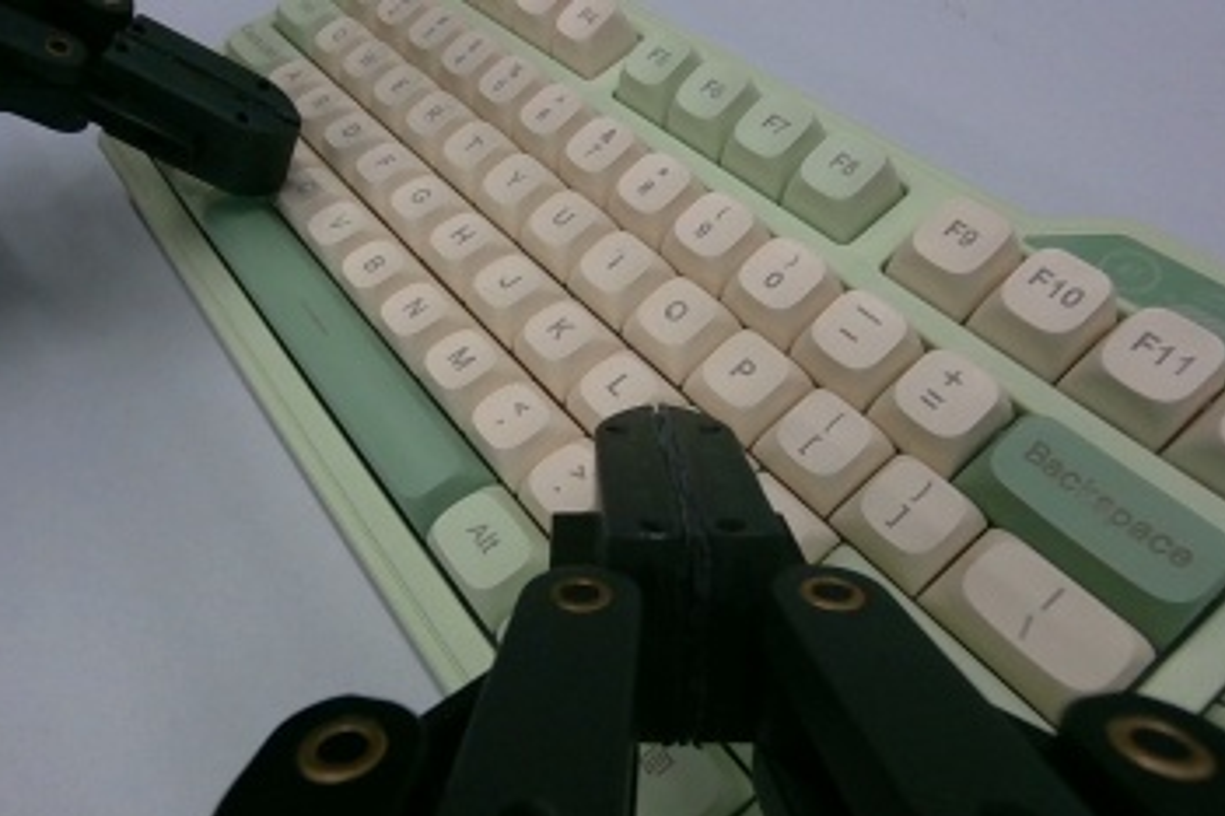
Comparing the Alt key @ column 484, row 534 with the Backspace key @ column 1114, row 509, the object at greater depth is the Alt key.
